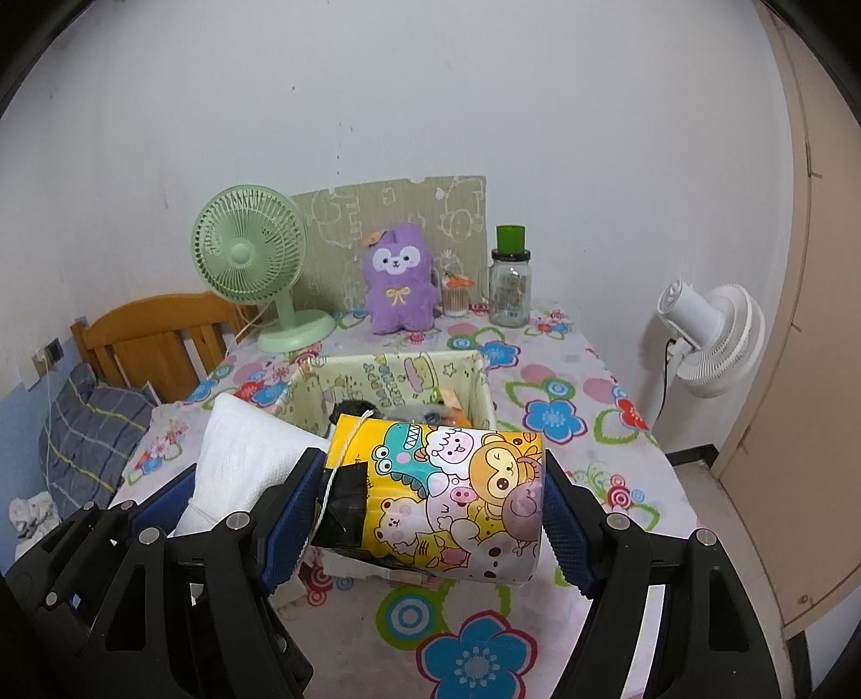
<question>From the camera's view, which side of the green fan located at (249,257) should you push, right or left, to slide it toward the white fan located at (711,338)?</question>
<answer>left</answer>
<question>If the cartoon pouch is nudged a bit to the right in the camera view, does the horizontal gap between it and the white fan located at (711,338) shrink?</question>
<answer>yes</answer>
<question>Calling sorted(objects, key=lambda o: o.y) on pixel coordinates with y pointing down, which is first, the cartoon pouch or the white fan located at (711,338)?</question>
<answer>the white fan</answer>
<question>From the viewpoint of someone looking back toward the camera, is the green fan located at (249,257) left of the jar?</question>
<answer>no</answer>
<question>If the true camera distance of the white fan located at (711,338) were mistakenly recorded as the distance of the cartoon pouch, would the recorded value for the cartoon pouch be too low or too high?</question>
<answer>too high</answer>
